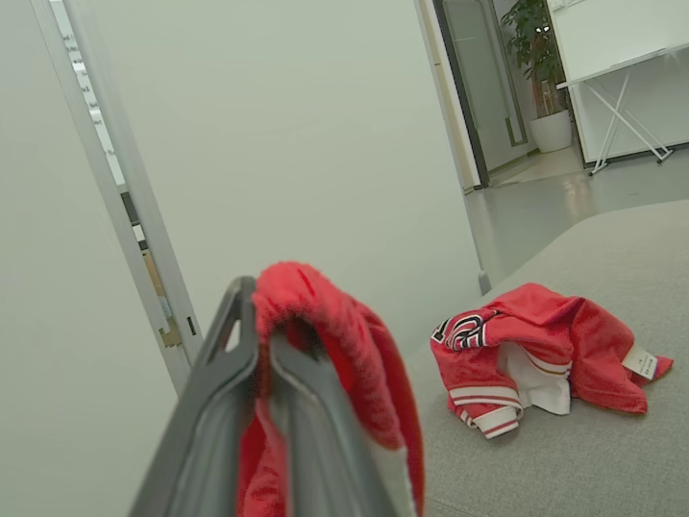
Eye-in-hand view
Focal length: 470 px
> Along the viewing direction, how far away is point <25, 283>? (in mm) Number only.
601
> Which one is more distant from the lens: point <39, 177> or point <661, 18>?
point <661, 18>
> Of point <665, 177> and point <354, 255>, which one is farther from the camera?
point <665, 177>
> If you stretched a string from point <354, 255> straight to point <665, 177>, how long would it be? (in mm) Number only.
2766
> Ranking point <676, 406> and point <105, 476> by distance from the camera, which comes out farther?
point <105, 476>
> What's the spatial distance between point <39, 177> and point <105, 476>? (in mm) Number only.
469
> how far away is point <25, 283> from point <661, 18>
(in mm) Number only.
3929
